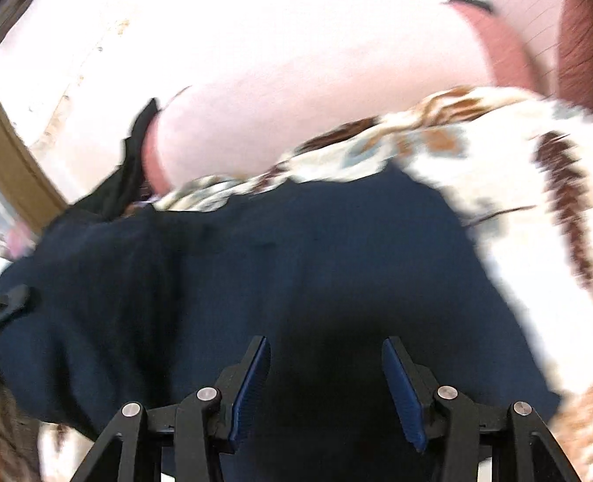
> Is pixel (416, 156) nearer than 530 mm to the camera or not?
A: Yes
B: No
A
> Is pixel (496, 101) nearer than 130 mm to the camera or not?
A: No
B: Yes
A
> Is pixel (427, 385) nearer than 35 mm to the camera or not?
A: Yes
B: No
B
